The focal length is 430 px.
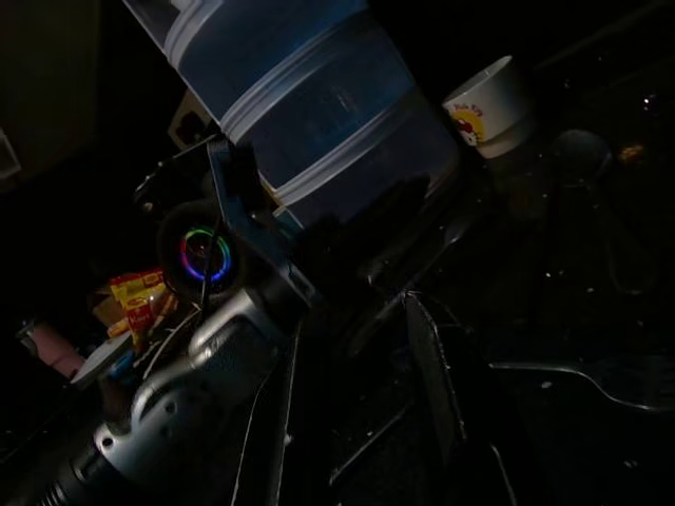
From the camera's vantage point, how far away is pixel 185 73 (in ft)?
1.59

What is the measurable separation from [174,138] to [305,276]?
2.964 feet

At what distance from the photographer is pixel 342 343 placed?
336 millimetres

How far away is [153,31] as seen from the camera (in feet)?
1.65

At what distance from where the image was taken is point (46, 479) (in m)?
0.25

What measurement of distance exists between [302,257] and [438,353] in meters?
0.21

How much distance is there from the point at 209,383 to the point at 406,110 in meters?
0.35

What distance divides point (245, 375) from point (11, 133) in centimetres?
111.3

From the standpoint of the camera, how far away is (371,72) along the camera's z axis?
48.1cm

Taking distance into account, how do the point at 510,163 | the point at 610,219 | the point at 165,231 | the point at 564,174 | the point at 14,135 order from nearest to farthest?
1. the point at 610,219
2. the point at 564,174
3. the point at 510,163
4. the point at 165,231
5. the point at 14,135

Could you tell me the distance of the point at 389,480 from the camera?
0.647ft

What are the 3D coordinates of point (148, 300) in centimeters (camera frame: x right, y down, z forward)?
(-41.9, 12.8, 93.9)

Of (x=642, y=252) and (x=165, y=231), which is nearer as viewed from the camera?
(x=642, y=252)

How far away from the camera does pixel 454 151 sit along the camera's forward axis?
511 mm

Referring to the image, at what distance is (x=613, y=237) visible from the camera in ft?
0.78

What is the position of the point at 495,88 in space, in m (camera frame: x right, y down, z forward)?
(0.163, -0.159, 0.431)

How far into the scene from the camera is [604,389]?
16.7cm

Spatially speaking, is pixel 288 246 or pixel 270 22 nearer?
pixel 288 246

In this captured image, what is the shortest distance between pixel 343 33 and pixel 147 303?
742 mm

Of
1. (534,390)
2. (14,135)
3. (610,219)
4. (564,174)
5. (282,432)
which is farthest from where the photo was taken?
(14,135)

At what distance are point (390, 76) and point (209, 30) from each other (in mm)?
205

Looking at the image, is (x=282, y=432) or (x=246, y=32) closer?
(x=282, y=432)

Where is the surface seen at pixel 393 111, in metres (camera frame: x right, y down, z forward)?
(0.064, -0.146, 0.466)
